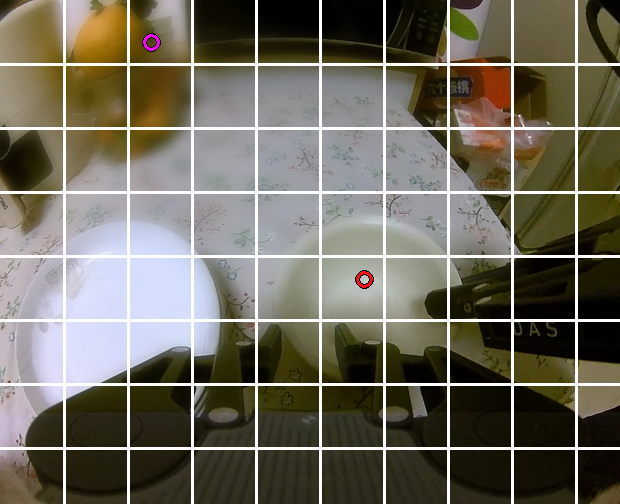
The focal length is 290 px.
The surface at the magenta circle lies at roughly 262mm from the camera.
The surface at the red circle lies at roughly 201mm from the camera.
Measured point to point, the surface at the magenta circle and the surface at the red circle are 410mm apart.
